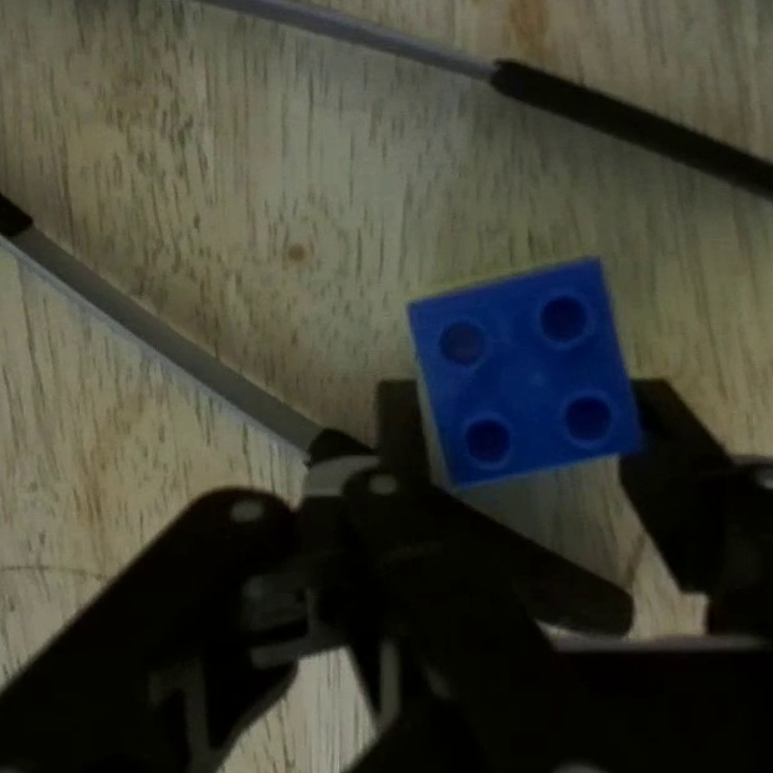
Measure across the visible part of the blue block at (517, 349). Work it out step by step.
Actual size ≈ 3.2 cm
Edges: (501, 279), (546, 470)
Size in the image = √((546 - 501)² + (470 - 279)²) = 196 px
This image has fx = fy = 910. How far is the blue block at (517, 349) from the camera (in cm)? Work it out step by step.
Depth = focal length · actual size / size in the image = 910 · 3.2 / 196 = 14.9 cm
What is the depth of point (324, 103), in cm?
18.5
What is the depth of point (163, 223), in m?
0.193
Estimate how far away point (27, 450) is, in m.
0.204
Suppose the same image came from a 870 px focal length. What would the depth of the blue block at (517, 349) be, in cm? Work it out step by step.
Depth = focal length · actual size / size in the image = 870 · 3.2 / 196 = 14.2 cm
